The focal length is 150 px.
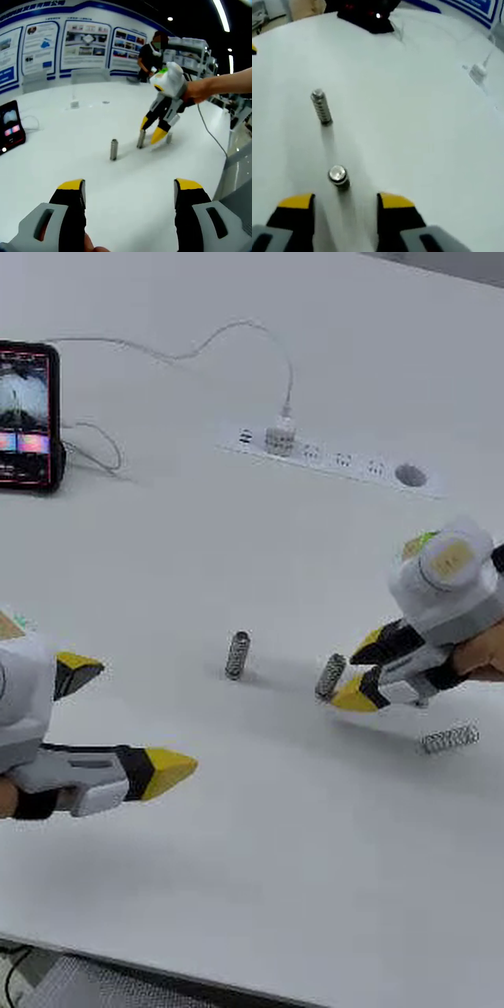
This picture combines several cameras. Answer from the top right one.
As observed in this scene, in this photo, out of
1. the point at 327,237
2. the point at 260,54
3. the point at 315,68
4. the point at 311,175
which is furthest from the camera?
the point at 260,54

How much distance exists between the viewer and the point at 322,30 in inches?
13.40

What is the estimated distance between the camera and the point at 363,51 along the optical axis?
0.922ft

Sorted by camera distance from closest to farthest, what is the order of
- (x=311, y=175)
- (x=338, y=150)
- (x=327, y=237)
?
(x=327, y=237), (x=311, y=175), (x=338, y=150)

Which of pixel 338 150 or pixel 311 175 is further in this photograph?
pixel 338 150

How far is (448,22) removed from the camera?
21.33 inches

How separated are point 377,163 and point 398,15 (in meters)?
0.564

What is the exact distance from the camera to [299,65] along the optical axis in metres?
0.246

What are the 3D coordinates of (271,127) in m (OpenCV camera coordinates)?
(-0.149, 0.003, 0.169)

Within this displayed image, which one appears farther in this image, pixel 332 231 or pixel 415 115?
pixel 415 115

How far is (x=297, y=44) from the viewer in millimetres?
294

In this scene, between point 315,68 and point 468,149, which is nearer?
point 468,149

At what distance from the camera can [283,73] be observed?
231 millimetres

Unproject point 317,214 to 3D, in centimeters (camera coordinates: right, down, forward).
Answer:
(-5.9, 9.4, 12.5)

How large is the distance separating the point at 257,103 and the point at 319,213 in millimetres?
206

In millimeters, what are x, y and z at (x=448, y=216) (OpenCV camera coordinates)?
(90, 105, 138)

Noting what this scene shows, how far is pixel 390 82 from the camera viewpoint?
237 mm

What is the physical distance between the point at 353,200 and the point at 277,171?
0.097 meters

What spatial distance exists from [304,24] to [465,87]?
0.521 m

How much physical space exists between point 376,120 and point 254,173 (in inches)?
7.00

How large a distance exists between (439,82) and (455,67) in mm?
96

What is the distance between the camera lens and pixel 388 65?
262 millimetres

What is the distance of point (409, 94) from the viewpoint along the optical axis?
0.226m
